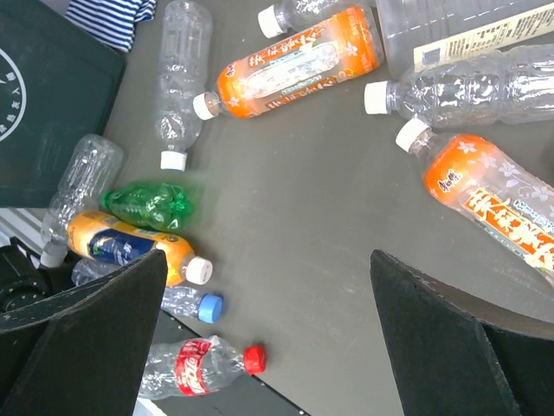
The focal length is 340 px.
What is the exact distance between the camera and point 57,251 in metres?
0.499

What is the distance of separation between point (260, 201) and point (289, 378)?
208 mm

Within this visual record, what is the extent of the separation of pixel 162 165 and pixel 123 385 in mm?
355

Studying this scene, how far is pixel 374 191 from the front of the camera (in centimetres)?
36.2

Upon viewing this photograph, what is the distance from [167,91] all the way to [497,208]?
37.4 centimetres

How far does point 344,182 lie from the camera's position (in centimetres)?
37.6

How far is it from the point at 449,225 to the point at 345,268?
11.3 cm

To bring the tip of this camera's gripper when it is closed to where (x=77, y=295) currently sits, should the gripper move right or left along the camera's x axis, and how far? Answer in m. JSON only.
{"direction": "left", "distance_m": 0.051}

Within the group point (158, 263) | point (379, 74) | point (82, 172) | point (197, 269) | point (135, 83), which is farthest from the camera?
point (135, 83)

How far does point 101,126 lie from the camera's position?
1.721 ft

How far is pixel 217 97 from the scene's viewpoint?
15.90 inches

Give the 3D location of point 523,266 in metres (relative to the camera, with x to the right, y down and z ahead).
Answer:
(0.224, 0.051, 0.305)

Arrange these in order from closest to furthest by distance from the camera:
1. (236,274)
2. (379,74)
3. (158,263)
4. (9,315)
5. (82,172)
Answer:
(9,315), (158,263), (379,74), (236,274), (82,172)

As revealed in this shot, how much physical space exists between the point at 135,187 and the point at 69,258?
18.9 centimetres

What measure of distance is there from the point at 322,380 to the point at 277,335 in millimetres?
69

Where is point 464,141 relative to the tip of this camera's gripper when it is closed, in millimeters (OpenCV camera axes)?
(162, -78, 134)

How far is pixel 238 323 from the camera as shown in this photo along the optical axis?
41.6 cm

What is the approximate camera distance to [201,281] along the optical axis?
1.311ft

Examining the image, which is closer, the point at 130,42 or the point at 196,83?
the point at 196,83

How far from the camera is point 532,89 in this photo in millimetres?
269

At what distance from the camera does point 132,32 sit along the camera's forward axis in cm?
51.7

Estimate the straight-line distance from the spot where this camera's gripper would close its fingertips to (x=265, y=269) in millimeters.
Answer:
263

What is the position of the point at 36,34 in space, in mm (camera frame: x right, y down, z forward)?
(-285, -210, 399)

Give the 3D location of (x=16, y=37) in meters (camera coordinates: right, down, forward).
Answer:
(-0.296, -0.197, 0.383)

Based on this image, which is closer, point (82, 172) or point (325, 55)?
point (325, 55)

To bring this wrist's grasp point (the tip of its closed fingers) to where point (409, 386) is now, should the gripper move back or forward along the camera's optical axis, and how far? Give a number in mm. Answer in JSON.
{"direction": "back", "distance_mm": 43}

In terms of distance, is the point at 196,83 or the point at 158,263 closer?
the point at 158,263
